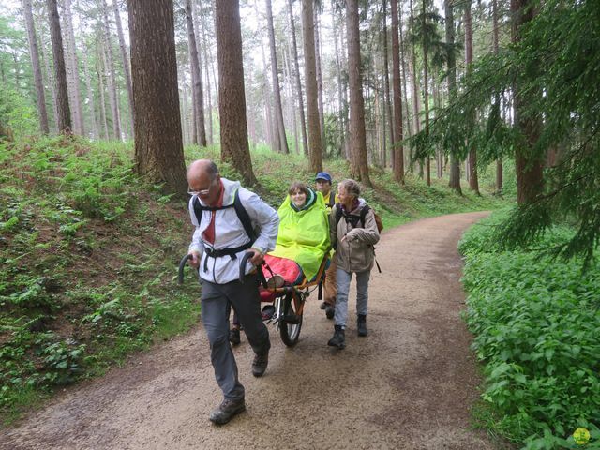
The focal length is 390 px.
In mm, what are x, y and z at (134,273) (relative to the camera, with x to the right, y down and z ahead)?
(-2592, 756, 6062)

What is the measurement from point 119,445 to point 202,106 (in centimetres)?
1863

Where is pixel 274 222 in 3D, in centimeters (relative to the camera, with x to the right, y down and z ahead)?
(-23, -2, 345)

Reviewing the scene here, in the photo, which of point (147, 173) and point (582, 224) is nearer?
point (582, 224)

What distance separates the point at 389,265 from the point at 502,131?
459 centimetres

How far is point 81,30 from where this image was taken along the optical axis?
36.2m

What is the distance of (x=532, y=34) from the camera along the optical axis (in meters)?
3.59

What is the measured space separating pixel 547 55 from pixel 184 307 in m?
5.38

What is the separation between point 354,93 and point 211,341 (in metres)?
15.7

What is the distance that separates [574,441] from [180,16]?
29607 millimetres

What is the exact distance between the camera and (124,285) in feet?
18.6

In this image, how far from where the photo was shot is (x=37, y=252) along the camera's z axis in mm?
5375

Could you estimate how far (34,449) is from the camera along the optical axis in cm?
305

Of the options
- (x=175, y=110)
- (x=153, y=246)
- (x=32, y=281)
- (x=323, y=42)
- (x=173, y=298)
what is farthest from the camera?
(x=323, y=42)

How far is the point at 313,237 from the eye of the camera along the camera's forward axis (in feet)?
14.5

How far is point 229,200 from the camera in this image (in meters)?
3.30

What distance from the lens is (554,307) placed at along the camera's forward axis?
440cm

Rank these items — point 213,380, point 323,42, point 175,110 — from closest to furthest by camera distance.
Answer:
point 213,380, point 175,110, point 323,42

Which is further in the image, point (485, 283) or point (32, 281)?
point (485, 283)

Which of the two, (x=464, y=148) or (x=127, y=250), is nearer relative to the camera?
(x=464, y=148)

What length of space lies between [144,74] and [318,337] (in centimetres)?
659

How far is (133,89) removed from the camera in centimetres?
818

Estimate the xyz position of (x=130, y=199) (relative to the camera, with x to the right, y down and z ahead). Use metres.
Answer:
(-3.37, -0.51, 7.71)
